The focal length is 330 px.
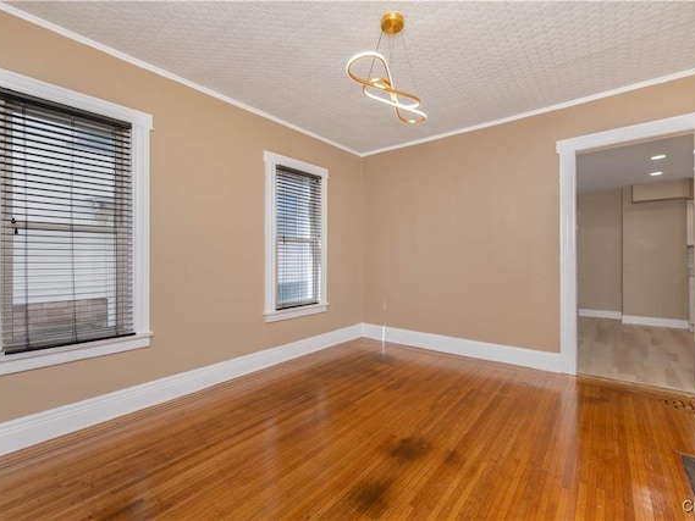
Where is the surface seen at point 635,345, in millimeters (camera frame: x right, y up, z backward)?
(3918, -1166, -4531)

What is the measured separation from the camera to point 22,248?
2.03m

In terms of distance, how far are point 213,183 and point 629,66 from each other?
371 centimetres

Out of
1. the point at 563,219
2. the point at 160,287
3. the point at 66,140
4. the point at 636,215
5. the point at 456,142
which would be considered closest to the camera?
the point at 66,140

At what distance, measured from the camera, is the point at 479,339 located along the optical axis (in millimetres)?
3897

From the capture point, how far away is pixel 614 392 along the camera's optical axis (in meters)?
2.94

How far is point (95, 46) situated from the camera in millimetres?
2342

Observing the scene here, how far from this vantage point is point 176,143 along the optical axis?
2.80 metres

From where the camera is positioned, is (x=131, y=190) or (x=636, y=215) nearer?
(x=131, y=190)

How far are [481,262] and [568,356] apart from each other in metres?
1.27

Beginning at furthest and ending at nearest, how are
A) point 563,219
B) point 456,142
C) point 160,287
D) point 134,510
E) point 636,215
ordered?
point 636,215
point 456,142
point 563,219
point 160,287
point 134,510

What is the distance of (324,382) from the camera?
317 cm

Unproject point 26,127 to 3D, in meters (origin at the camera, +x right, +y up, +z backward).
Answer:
(-2.08, 0.86, -2.06)

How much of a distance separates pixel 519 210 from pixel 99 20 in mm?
4001

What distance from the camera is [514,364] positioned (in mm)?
3650

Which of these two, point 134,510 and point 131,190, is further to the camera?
point 131,190

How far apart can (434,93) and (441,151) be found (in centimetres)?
115

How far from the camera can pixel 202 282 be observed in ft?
9.78

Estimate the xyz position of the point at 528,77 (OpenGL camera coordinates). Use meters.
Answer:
(1.57, 1.59, -2.87)

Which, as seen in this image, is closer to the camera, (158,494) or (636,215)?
(158,494)

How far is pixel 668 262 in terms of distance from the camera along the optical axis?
598 cm

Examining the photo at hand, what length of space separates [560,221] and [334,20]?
285cm

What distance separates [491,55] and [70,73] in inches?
121
